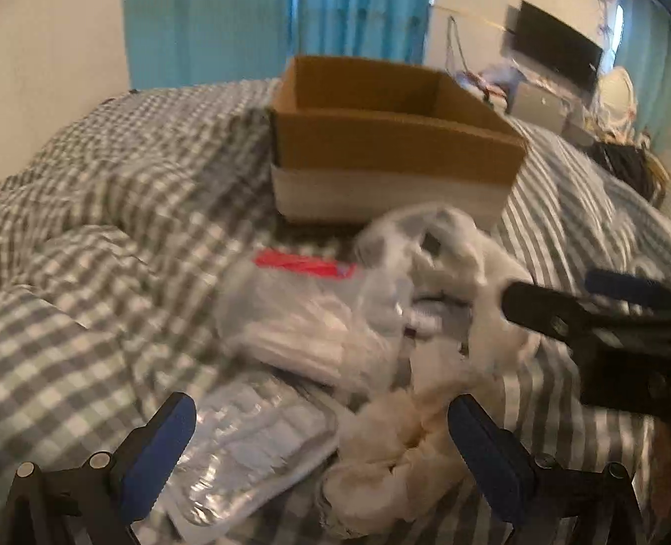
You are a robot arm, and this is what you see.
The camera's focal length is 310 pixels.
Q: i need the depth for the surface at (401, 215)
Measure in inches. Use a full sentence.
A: In camera coordinates, the surface at (401, 215) has a depth of 7.1 inches.
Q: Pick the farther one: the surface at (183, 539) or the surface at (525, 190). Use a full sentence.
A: Of the surface at (183, 539) and the surface at (525, 190), the more distant from the viewpoint is the surface at (525, 190).
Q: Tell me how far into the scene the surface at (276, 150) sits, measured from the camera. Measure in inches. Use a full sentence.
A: The camera is separated from the surface at (276, 150) by 7.2 inches.
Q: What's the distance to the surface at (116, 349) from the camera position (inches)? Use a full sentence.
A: From where the picture was taken, the surface at (116, 349) is about 5.3 inches away.
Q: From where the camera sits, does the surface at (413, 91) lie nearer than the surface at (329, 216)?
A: no
